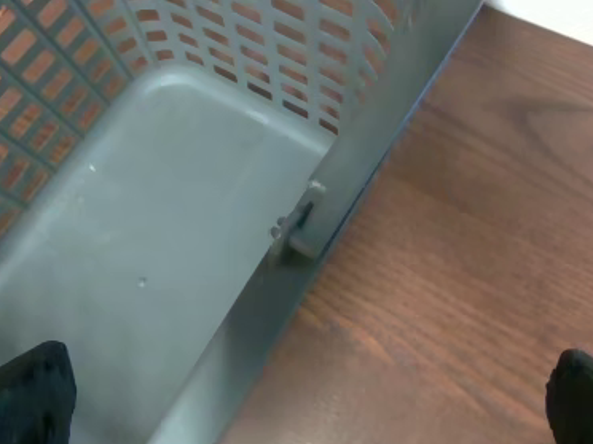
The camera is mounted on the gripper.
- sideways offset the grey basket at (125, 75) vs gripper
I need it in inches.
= left 6.7
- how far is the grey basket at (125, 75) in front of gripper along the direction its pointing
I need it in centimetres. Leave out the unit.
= 38.0
